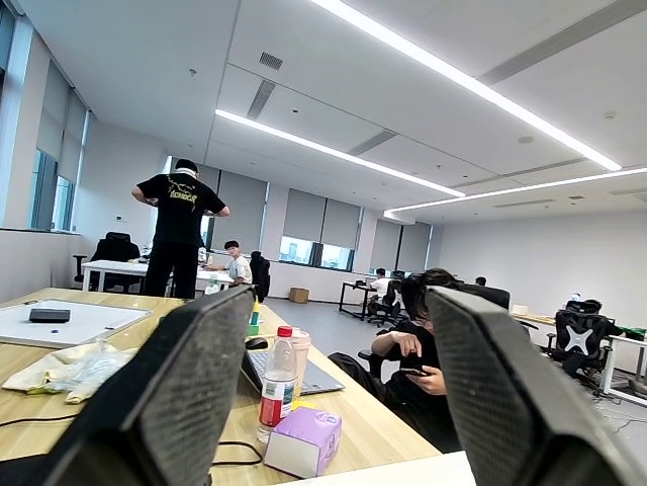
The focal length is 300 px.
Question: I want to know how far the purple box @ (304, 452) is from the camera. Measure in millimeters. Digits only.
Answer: 459

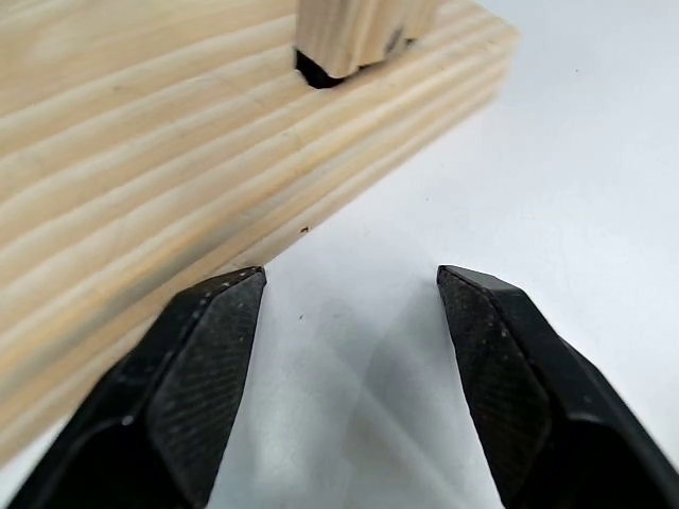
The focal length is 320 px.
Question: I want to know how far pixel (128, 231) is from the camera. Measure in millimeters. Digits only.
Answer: 81

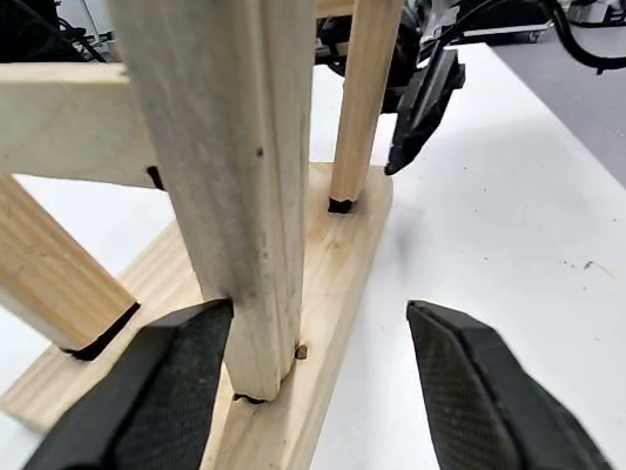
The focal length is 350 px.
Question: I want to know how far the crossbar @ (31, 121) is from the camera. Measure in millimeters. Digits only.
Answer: 85

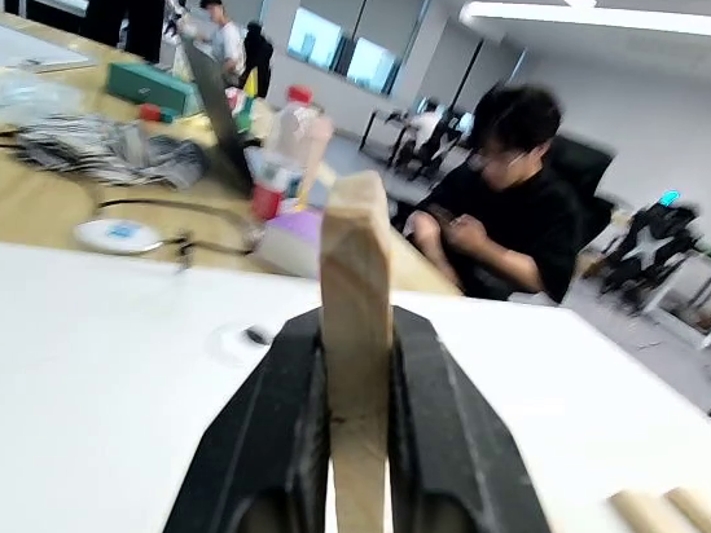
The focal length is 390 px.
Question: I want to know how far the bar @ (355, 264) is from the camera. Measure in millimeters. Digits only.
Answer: 65

